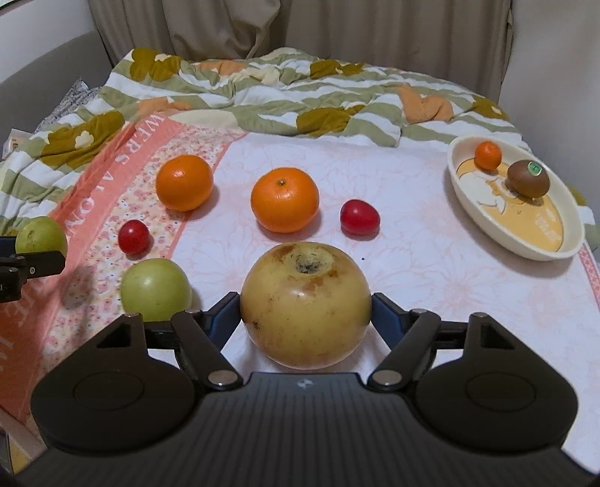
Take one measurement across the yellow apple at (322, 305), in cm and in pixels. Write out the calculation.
True size: about 6.0 cm
Opposite edges: (240, 305), (371, 305)
Size in the image = 371 - 240 = 131 px
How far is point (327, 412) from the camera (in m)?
0.046
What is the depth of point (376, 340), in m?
0.179
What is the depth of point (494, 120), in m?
0.766
